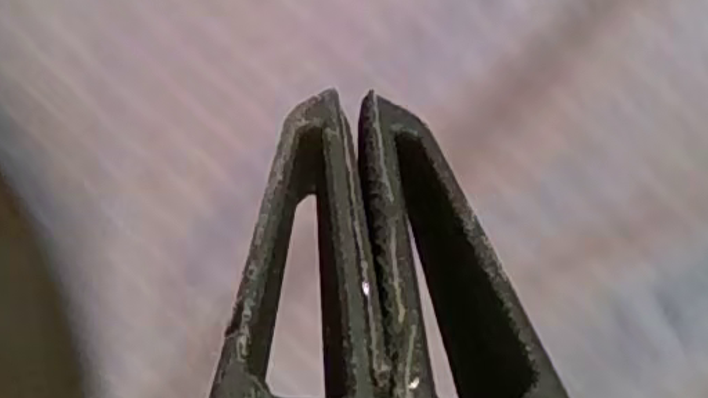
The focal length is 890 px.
Input: How far does the spot at (158, 220) lie from the point of view of this shot?
Output: around 0.190 metres
Input: How far is it from the spot at (707, 361) over to the spot at (49, 328)?
Output: around 0.143 metres
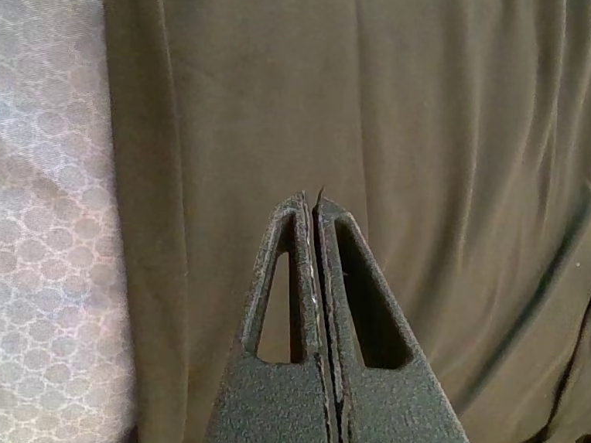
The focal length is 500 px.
Input: How far does the spot at (563, 170) lie from the point of view of this shot?
Output: around 0.269 metres
Input: How far is it from the spot at (380, 100) over to the spot at (563, 170)?
Output: around 0.131 metres
